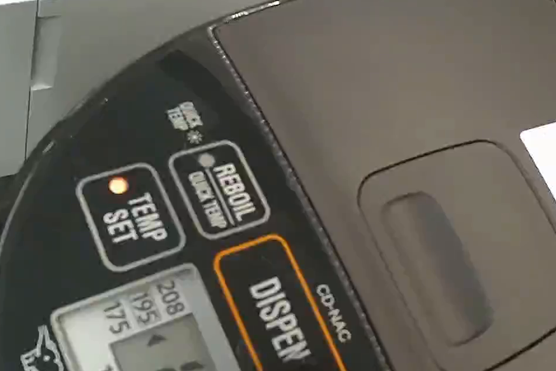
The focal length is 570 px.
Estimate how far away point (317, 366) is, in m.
0.123
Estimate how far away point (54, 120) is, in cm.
35.4
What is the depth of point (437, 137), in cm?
16.2
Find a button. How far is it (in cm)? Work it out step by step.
Position in the image: (279, 318)
Opposite edges: (245, 342), (318, 309)
Size in pixels = sqrt((318 - 245)^2 + (342 - 309)^2) = 80 px
Actual size: about 1.8 cm
Distance = focal length * actual size / size in pixels = 570 * 1.8 / 80 = 12.8 cm
